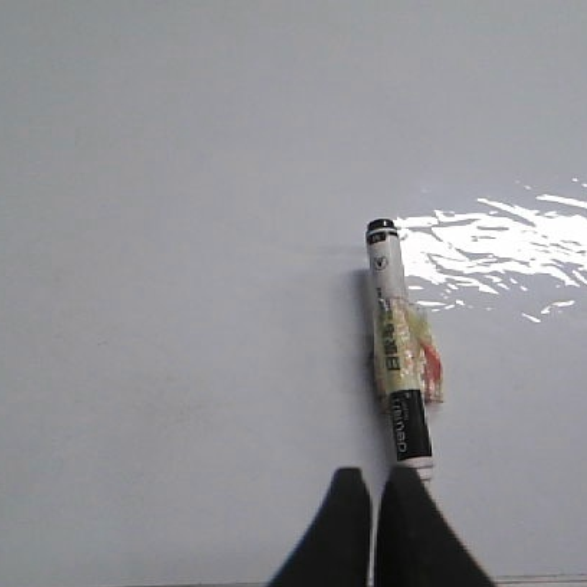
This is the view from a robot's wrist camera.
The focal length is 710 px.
Does forward motion of 120 millimetres put the gripper's fingertips on the near side of the point level with the whiteboard near [130, 216]?
1. No
2. Yes
2
Measured against the white marker near [399, 346], does the whiteboard near [130, 216] sit left or right in the frame?
1. left
2. right
1
Does the whiteboard near [130, 216] need to move down or up in the image so that it reaches the white marker near [399, 346]?
1. up
2. down
2
